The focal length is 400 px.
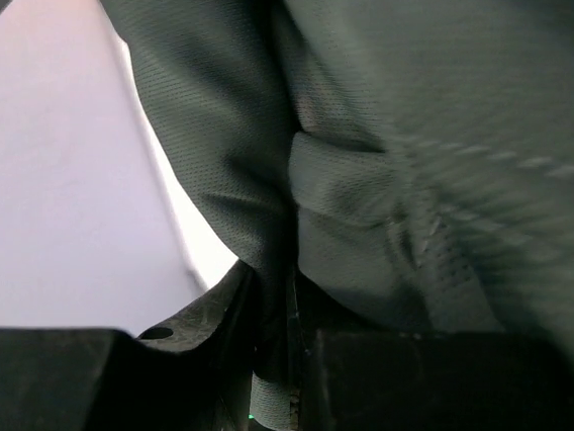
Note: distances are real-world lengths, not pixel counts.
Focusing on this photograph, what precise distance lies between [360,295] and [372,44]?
0.058 meters

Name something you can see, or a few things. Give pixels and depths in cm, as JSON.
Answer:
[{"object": "t-shirt", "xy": [361, 121], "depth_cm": 8.9}]

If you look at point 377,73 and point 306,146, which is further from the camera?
point 306,146

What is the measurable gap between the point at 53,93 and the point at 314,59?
491mm

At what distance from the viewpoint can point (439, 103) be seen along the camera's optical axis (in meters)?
0.065

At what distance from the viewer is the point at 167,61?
0.110 metres

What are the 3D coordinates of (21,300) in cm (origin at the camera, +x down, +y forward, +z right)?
(11.0, 50.9, -34.2)

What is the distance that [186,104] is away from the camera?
0.112 metres

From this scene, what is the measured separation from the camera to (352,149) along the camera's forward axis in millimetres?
96

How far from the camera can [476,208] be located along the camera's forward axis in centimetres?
6.4

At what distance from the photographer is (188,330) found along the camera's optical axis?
7.6cm

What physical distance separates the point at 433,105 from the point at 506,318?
0.036 metres

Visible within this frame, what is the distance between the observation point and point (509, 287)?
0.061 meters

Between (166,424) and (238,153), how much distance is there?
85 mm

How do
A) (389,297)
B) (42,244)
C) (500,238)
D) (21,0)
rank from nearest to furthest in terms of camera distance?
(500,238) < (389,297) < (21,0) < (42,244)

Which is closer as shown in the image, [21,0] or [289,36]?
[289,36]

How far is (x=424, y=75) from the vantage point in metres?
0.067

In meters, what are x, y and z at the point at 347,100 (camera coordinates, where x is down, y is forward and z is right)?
(-0.027, 0.092, 0.014)
